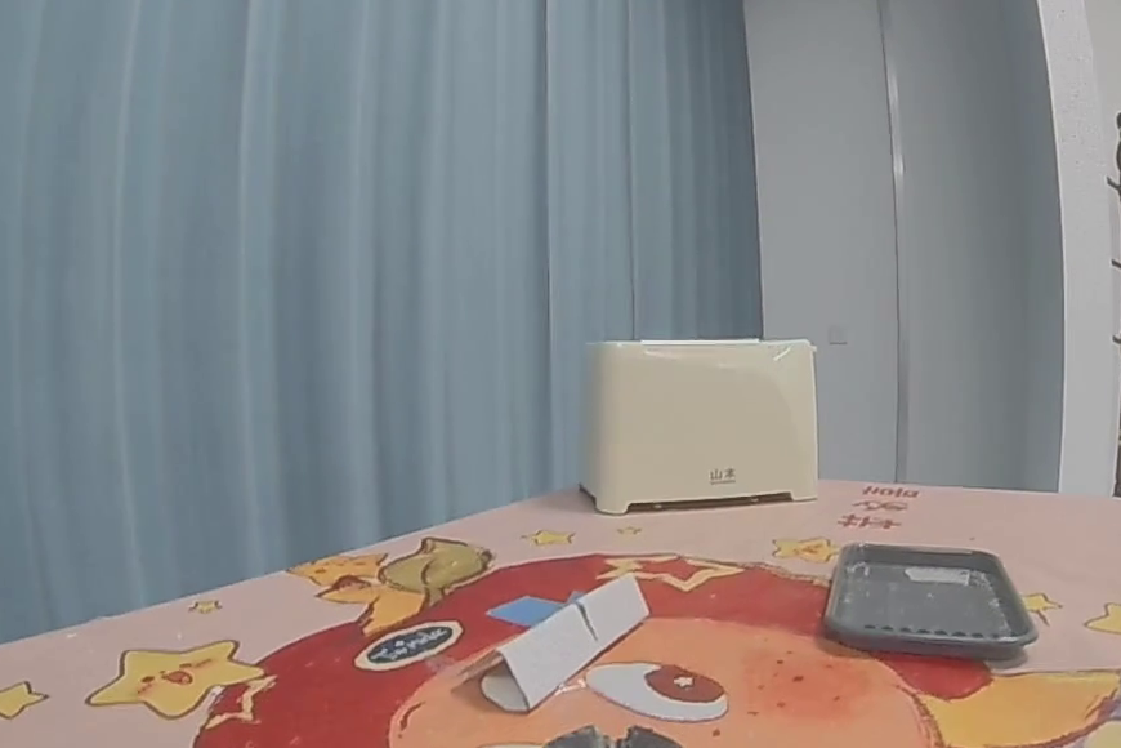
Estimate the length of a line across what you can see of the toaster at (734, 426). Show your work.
Real size ≈ 22.8 cm
Edge pixels: (587, 428), (818, 425)
Apparent size = √((818 - 587)² + (428 - 425)²) = 231 px
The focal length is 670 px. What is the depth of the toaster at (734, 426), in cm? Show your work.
Depth = focal length · real size / apparent size = 670 · 22.8 / 231 = 66.1 cm
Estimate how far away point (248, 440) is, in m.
0.898
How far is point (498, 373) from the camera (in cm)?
139.8
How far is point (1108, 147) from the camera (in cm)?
198.1
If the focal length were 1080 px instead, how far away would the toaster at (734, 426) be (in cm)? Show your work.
Depth = focal length · real size / apparent size = 1080 · 22.8 / 231 = 106.6 cm
